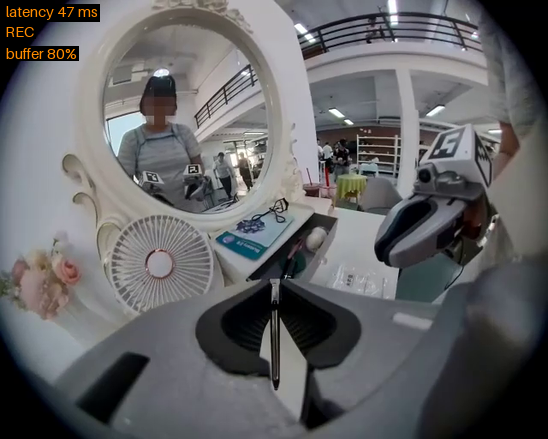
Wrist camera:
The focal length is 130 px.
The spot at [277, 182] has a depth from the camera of 42 cm.
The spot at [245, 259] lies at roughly 20 cm from the camera.
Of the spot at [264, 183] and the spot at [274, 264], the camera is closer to the spot at [274, 264].
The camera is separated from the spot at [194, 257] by 17 cm.
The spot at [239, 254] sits 22 cm from the camera.
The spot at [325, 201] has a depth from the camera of 55 cm.
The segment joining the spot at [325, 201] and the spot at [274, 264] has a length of 40 cm.
